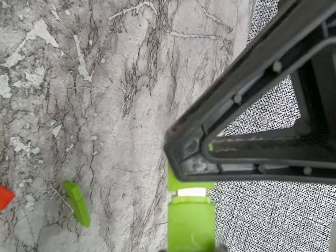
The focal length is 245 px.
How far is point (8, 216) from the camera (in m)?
0.242
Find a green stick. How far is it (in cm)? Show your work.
Pixel: (190, 227)
Edge pixels: (168, 247), (214, 248)
Span in the image = √((214 - 168)² + (248 - 247)²) = 46 px
True span ≈ 1.7 cm
Depth = focal length × true span / span in the image = 245 × 1.7 / 46 = 9.1 cm
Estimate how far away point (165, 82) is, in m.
0.394
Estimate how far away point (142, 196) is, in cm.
41.0
